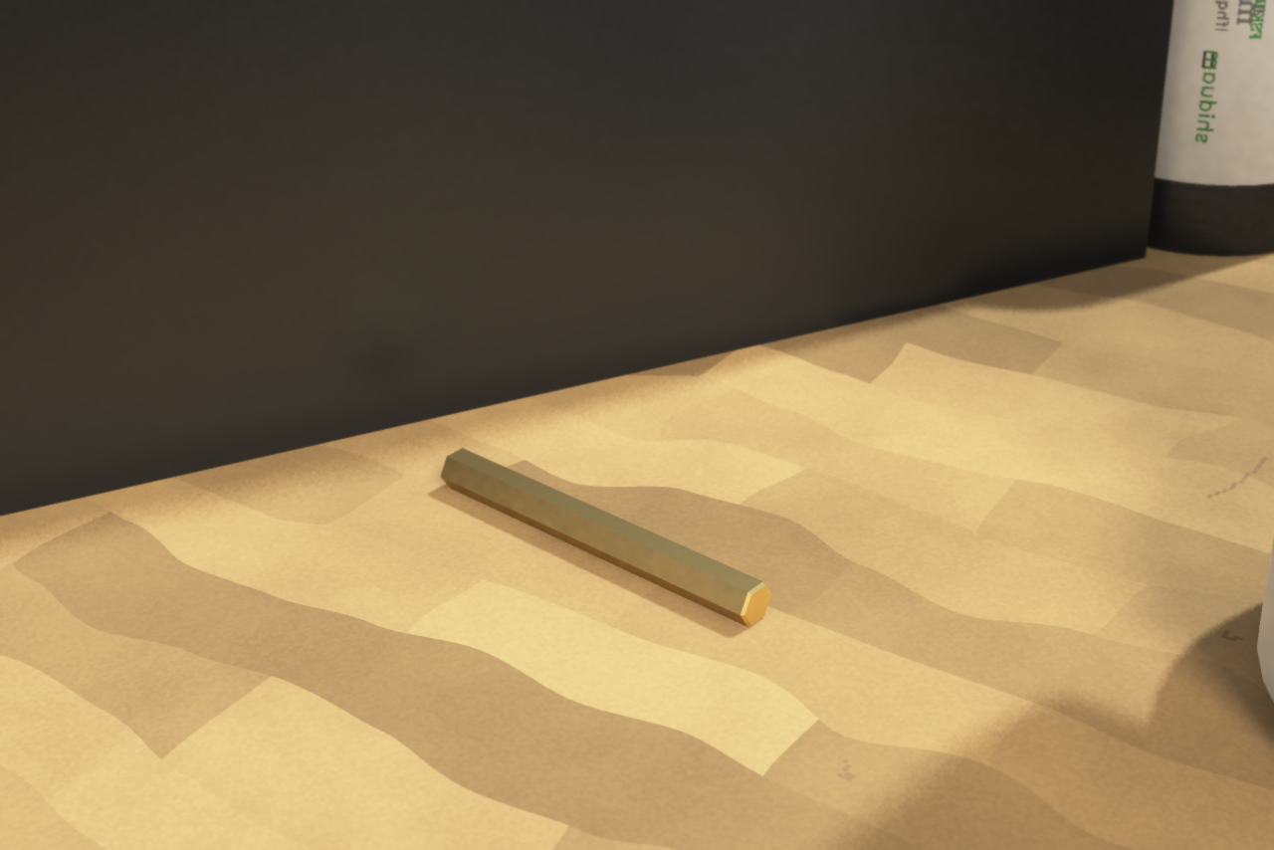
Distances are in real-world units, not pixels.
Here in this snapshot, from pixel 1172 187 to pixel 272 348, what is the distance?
0.178 meters

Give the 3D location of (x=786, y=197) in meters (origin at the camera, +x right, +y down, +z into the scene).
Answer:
(0.026, -0.040, 0.315)

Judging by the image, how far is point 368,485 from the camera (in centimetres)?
28.7

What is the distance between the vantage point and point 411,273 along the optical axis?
292mm

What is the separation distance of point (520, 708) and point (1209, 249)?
189mm

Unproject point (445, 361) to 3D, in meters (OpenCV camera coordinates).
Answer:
(-0.032, -0.011, 0.302)

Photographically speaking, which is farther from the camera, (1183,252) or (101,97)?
(1183,252)

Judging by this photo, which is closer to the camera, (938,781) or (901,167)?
(938,781)

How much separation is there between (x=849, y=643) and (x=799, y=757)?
0.025 m

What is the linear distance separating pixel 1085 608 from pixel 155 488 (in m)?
0.146

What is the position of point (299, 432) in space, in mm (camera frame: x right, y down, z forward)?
(-56, 1, 297)

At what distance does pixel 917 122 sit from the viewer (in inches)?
12.54

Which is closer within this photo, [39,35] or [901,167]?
[39,35]

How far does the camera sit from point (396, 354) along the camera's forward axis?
0.298 meters

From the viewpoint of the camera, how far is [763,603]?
0.818 ft

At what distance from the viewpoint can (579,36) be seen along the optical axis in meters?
0.286

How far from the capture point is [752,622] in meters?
0.249

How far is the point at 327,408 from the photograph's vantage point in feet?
0.974

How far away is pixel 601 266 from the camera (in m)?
0.306

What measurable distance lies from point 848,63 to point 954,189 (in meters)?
0.036

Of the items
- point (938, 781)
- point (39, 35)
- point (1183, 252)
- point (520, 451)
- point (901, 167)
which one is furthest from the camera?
point (1183, 252)

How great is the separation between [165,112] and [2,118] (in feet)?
0.075

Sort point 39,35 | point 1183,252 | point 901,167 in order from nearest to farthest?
point 39,35, point 901,167, point 1183,252
